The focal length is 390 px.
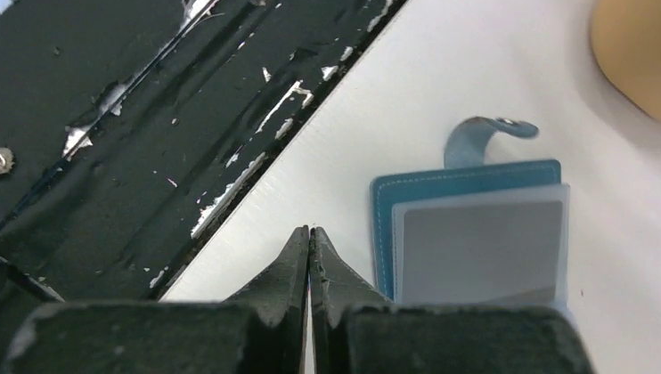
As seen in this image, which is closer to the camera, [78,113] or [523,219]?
[78,113]

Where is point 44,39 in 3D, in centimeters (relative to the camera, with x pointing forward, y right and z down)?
(14.6, -11.3, -5.8)

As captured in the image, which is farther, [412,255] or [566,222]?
[566,222]

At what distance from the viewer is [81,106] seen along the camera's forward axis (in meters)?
0.15

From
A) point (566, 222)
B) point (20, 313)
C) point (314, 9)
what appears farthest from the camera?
point (566, 222)

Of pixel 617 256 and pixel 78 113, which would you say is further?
pixel 617 256

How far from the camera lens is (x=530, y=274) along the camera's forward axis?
195 millimetres

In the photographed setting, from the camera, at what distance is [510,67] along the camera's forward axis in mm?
204

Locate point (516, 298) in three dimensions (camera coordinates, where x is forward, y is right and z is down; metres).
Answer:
(0.192, 0.091, 0.055)

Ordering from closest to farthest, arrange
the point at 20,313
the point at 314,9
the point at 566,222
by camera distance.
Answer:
the point at 20,313, the point at 314,9, the point at 566,222

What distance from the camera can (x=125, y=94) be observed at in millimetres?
154

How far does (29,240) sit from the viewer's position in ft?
0.47

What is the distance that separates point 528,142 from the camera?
8.08 inches

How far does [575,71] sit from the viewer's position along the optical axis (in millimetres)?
214

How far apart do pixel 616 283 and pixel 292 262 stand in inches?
8.09

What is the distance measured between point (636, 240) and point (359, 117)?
17.4 centimetres

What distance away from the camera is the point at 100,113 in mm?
151

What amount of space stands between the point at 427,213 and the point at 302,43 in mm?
97

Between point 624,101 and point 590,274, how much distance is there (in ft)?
0.33

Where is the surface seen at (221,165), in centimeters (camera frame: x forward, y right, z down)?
(16.5, -4.7, -0.9)

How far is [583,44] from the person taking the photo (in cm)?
21.6

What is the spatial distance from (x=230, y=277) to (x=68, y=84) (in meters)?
0.10

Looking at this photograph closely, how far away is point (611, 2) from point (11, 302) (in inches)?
11.86
